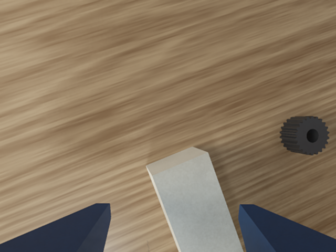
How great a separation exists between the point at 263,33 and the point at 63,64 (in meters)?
0.122

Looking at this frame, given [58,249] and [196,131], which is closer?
[58,249]

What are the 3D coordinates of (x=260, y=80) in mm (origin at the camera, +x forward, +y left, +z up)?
(162, -58, 29)

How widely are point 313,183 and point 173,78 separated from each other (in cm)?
11.7

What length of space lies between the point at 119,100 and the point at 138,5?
5.5 centimetres

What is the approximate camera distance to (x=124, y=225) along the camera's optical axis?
148mm

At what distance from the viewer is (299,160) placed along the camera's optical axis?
0.555ft

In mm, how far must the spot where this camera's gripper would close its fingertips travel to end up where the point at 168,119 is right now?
56

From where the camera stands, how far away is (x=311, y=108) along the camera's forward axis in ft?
0.558

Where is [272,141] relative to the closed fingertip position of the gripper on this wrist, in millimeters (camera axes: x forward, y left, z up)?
(51, -64, 27)

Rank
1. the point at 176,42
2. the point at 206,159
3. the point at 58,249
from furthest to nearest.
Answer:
the point at 176,42
the point at 206,159
the point at 58,249

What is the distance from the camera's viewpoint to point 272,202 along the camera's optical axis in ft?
0.545

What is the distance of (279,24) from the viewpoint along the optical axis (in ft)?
0.537

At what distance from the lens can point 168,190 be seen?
12.4 centimetres

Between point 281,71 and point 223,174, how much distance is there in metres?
0.076

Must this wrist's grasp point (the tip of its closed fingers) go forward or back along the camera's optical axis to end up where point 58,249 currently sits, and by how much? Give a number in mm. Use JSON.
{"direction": "back", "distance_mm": 40}

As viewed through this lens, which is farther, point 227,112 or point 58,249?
point 227,112

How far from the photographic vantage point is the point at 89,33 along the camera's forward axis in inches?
5.57

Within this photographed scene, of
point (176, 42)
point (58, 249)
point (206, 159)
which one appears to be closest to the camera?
point (58, 249)

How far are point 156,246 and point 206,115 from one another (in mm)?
84

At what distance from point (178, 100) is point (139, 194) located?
6.0 cm

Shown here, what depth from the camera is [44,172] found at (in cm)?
13.9

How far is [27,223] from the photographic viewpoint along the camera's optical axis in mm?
138

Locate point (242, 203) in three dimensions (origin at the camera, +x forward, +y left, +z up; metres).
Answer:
(0.162, -0.047, -0.049)

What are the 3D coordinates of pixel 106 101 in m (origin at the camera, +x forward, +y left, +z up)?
(0.144, 0.034, 0.014)
